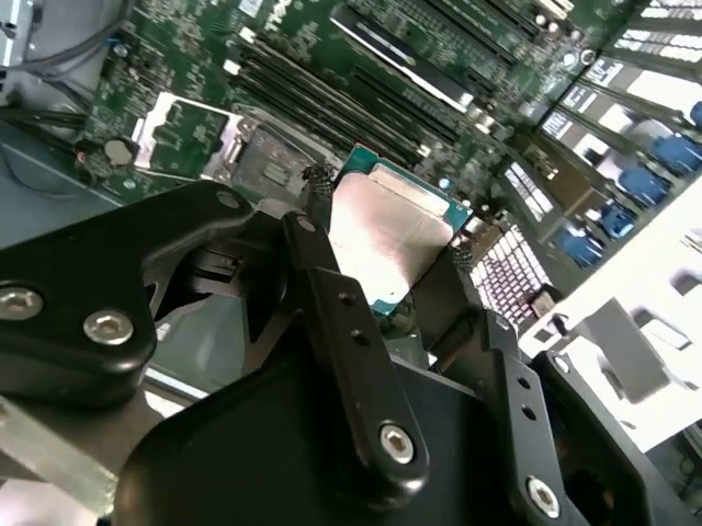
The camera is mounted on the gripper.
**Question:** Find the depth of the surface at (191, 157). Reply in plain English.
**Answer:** In this image, the depth of the surface at (191, 157) is roughly 34.0 cm.

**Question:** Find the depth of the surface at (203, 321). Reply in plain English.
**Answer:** In this image, the depth of the surface at (203, 321) is roughly 31.3 cm.

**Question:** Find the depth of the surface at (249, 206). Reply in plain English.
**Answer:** In this image, the depth of the surface at (249, 206) is roughly 10.9 cm.

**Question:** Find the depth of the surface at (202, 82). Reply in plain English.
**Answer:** In this image, the depth of the surface at (202, 82) is roughly 31.0 cm.

